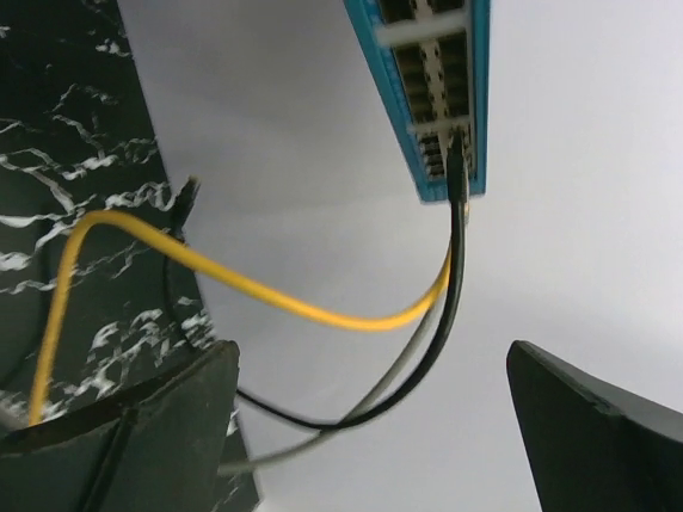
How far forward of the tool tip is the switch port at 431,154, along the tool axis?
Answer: 132 millimetres
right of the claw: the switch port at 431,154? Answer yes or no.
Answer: yes
